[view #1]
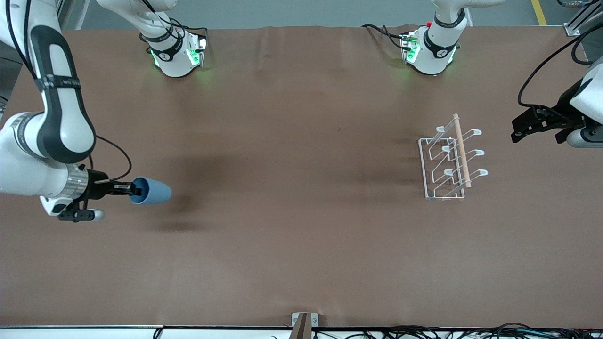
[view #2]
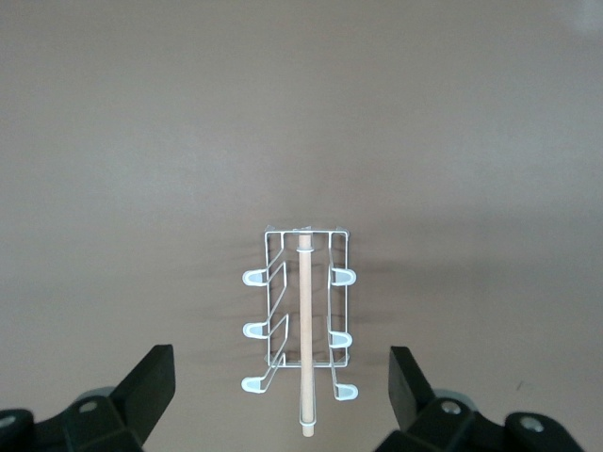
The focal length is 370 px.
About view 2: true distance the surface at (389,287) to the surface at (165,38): 534 millimetres.
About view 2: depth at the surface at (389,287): 599 millimetres.
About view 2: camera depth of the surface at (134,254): 603 millimetres.
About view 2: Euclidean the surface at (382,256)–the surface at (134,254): 410 millimetres.
